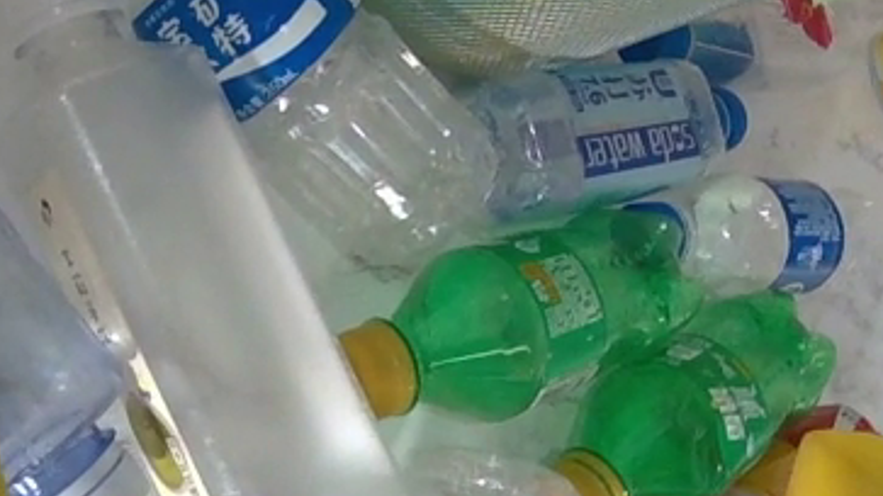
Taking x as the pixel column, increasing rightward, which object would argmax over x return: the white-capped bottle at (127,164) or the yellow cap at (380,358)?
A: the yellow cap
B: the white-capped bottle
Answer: A
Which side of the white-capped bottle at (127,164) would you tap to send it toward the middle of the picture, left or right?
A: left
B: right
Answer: A
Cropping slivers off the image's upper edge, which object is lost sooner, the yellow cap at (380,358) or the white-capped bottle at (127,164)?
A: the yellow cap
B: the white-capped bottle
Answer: B
